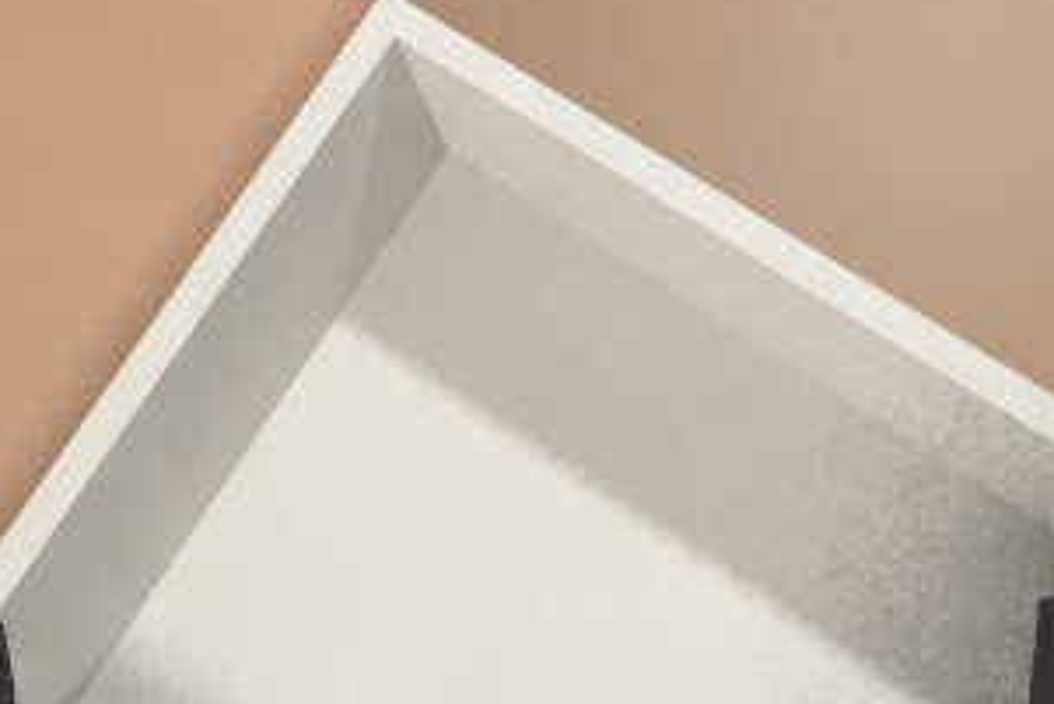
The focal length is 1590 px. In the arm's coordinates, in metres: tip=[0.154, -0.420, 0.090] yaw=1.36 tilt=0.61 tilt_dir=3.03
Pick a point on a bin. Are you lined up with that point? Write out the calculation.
Bin: at (621, 677)
Where the gripper would land if it went straight down: (589, 604)
Offset right in the image: about 0.006 m
Offset up in the image: about -0.012 m
Image right, in the arm's axes = (cos(yaw), sin(yaw)) = (cos(1.36), sin(1.36)) = (0.209, 0.978)
Image up, in the arm's axes = (-sin(yaw), cos(yaw)) = (-0.978, 0.209)
Move = offset right * image right + offset up * image up = 0.006 * (0.209, 0.978) + (-0.012) * (-0.978, 0.209) = (0.013, 0.003) m
New position = tip + move = (0.154, -0.420) + (0.013, 0.003) = (0.167, -0.417) m
Distance to move = sqrt(0.013^2 + 0.003^2) = 0.013 m
Lined up (within 0.02 m)? 0.013 < 0.02, so yes
